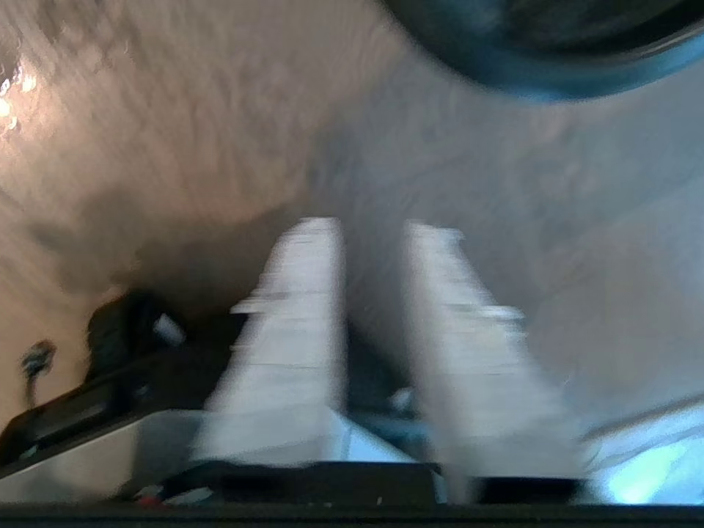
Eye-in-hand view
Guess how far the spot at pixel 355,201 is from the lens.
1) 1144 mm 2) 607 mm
2
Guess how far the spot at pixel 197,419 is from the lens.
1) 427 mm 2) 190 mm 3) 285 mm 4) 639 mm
1
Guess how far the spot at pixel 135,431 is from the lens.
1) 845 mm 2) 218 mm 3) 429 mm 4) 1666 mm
3
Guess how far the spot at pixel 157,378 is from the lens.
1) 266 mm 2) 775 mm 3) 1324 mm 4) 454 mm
4
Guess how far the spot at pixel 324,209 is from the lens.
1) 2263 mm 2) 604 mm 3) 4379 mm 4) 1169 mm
2
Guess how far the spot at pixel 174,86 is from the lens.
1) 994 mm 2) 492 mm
2
